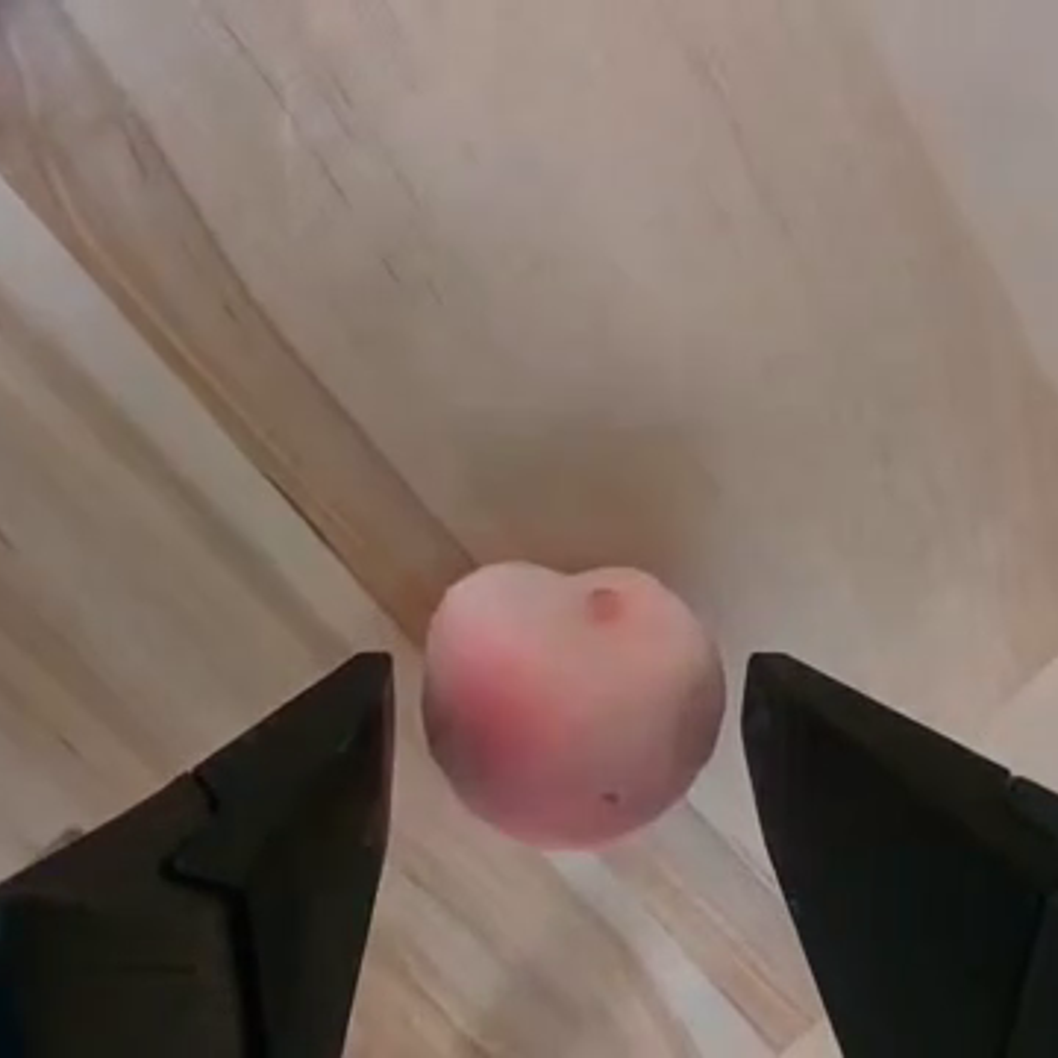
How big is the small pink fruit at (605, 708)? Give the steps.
Physical size ≈ 3.2 cm
Edges: (423, 699), (720, 715)
Size in pixels = √((720 − 423)² + (715 − 699)²) = 297 px
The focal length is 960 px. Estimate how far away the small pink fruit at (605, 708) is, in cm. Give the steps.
Distance from the camera = focal length × physical size ÷ size in pixels = 960 × 3.2 ÷ 297 = 10.3 cm
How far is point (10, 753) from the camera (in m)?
0.110
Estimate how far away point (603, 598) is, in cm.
10.3
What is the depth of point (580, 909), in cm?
13.1
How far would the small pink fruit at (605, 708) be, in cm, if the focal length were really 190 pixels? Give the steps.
Distance from the camera = focal length × physical size ÷ size in pixels = 190 × 3.2 ÷ 297 = 2.0 cm
